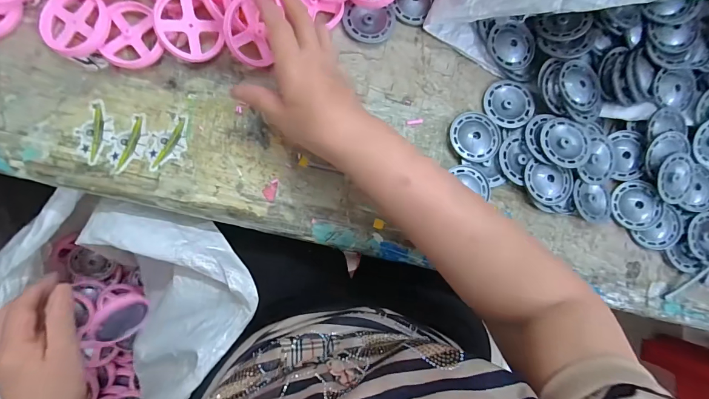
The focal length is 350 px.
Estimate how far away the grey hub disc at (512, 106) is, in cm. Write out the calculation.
Edges: (482, 104), (534, 104)
True size ≈ 6.0 cm
Size in pixels = 534 − 482 = 52 px
Distance = focal length × true size / size in pixels = 350 × 6.0 / 52 = 40.4 cm
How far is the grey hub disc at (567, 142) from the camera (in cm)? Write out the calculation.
Edges: (565, 118), (565, 168)
True size ≈ 5.5 cm
Size in pixels = 168 − 118 = 50 px
Distance = focal length × true size / size in pixels = 350 × 5.5 / 50 = 38.5 cm
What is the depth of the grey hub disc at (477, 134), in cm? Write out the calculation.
Edges: (448, 137), (500, 137)
True size ≈ 5.9 cm
Size in pixels = 500 − 448 = 52 px
Distance = focal length × true size / size in pixels = 350 × 5.9 / 52 = 39.7 cm
